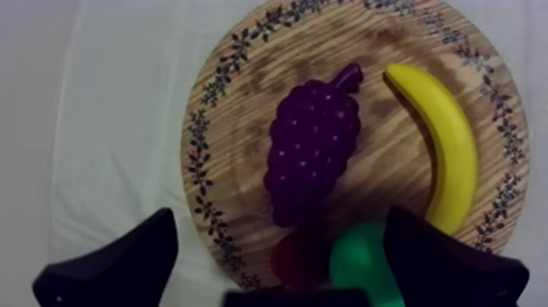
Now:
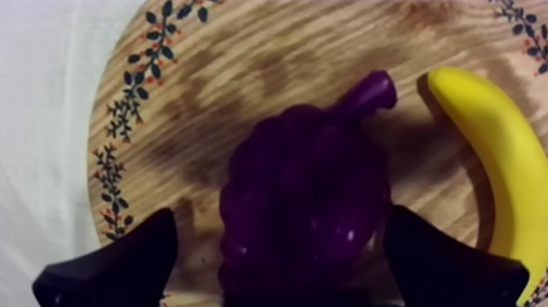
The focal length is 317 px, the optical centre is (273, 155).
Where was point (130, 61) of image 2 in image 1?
[221, 60]
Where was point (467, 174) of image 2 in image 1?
[418, 129]
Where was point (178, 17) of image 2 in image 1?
[251, 38]
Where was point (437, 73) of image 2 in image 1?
[390, 66]
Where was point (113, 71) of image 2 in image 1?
[209, 66]
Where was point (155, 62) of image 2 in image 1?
[236, 62]
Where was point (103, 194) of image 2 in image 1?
[191, 141]
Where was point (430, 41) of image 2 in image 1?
[390, 51]
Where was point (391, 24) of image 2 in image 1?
[368, 43]
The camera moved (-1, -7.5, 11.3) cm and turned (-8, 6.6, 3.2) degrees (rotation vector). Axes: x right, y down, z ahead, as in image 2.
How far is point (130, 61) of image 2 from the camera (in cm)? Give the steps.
Match in image 1: (221, 60)
Lens distortion: too large to triangulate
Estimated depth: about 15.4 cm
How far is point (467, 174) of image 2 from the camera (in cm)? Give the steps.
Match in image 1: (418, 129)
Lens distortion: too large to triangulate
Estimated depth: about 14.5 cm
